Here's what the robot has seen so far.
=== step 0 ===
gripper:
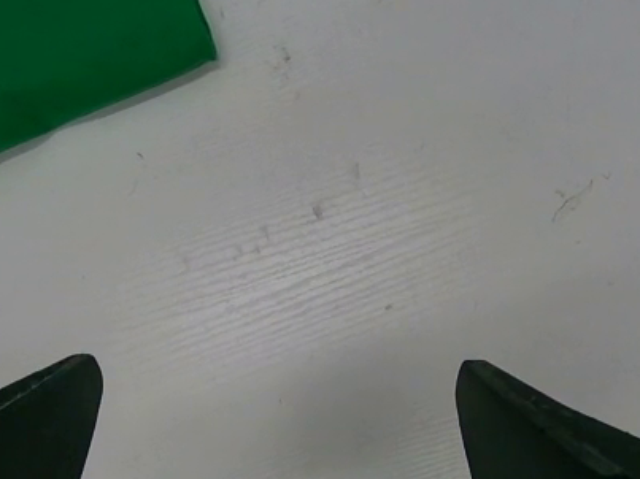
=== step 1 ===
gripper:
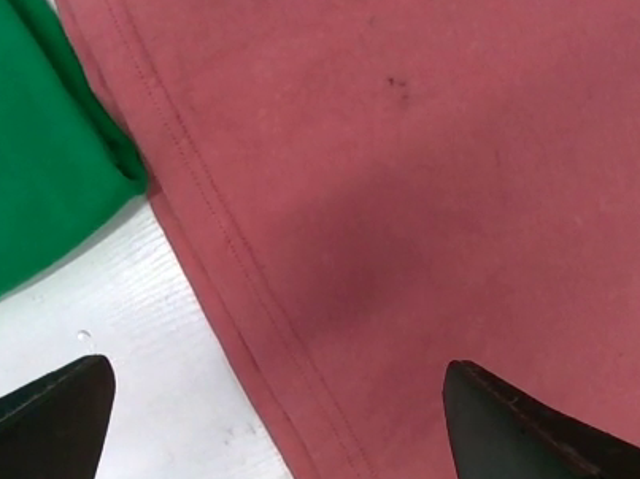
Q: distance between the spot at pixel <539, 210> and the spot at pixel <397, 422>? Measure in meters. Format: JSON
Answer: {"value_m": 0.104}
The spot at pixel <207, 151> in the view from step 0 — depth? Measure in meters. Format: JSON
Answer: {"value_m": 0.340}
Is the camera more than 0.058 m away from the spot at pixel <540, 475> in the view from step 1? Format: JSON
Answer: {"value": true}
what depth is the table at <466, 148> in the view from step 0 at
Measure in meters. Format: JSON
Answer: {"value_m": 0.332}
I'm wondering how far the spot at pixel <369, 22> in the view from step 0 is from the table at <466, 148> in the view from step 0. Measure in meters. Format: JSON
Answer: {"value_m": 0.085}
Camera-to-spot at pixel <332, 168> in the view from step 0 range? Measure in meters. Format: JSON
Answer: {"value_m": 0.335}
